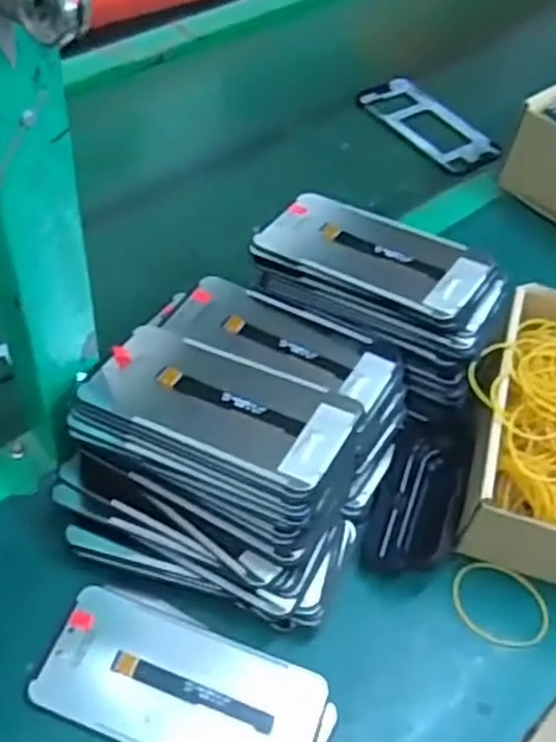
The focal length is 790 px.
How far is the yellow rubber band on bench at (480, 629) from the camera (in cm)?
49.1
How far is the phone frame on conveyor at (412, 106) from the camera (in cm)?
83.4
